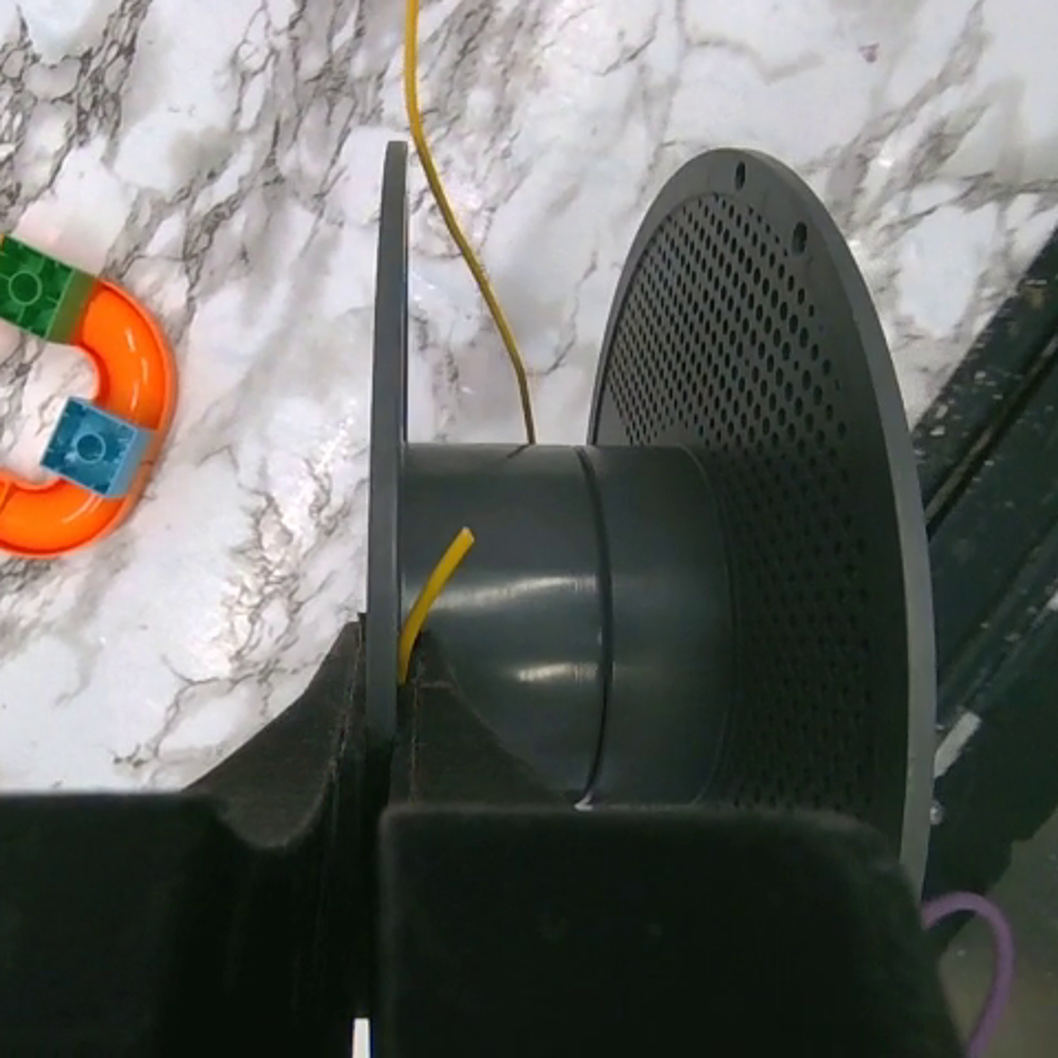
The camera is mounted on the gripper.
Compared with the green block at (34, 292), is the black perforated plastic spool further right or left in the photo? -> right
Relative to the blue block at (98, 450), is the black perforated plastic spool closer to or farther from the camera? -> closer
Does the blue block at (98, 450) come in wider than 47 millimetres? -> No.
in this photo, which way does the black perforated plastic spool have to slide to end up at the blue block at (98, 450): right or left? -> left
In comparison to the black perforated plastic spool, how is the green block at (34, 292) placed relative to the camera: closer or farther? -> farther
